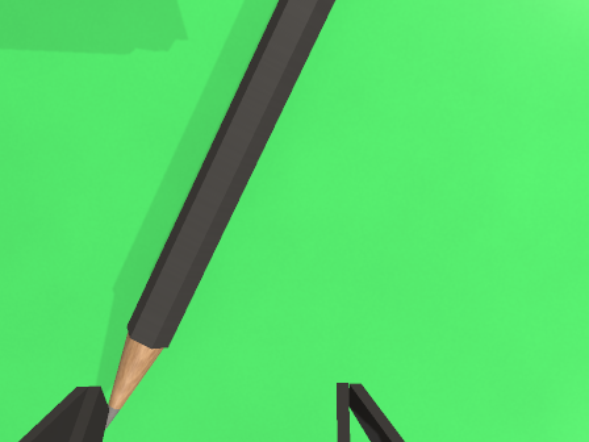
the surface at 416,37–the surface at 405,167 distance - 26 millimetres
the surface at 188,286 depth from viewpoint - 153 millimetres
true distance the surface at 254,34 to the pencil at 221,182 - 31 millimetres
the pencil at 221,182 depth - 147 millimetres
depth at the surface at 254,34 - 151 millimetres
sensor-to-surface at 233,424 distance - 165 millimetres
